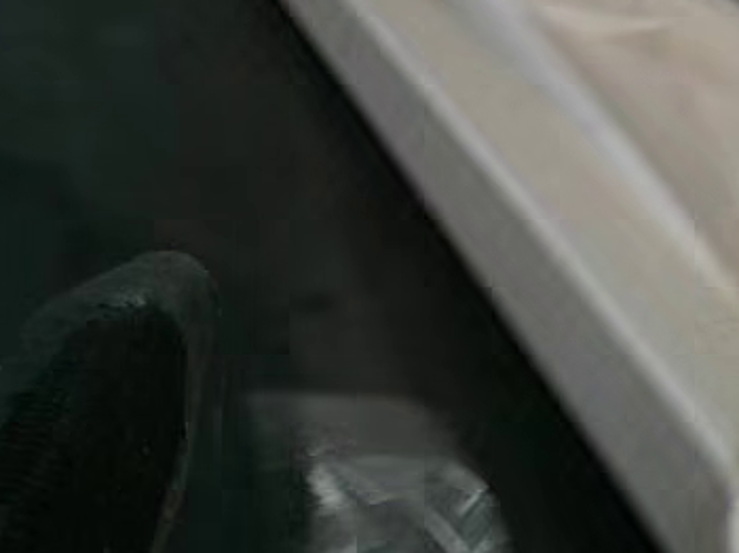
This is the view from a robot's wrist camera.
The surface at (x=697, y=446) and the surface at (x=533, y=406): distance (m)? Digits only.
0.061
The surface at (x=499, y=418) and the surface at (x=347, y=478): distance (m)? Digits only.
0.051
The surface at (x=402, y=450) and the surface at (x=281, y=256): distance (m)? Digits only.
0.090
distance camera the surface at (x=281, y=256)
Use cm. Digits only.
30.6
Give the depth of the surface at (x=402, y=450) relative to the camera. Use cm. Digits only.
24.9
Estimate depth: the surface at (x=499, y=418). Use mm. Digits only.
262
